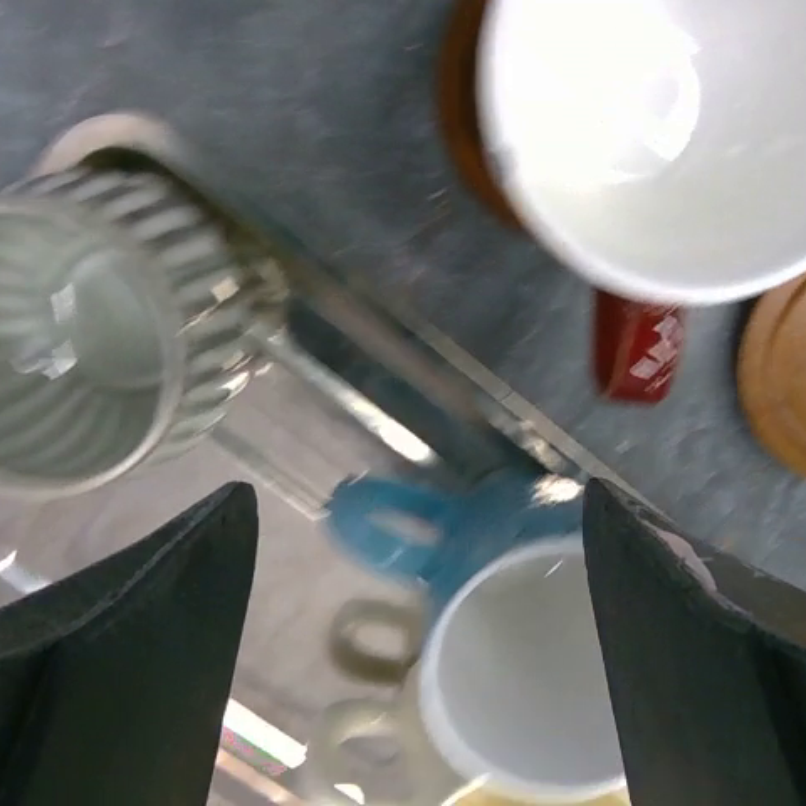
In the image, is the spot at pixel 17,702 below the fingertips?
yes
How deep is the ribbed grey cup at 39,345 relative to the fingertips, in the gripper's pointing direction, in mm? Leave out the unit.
116
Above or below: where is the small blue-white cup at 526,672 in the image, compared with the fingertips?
below
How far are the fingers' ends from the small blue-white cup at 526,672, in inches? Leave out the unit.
4.0
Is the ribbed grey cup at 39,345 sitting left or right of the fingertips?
left
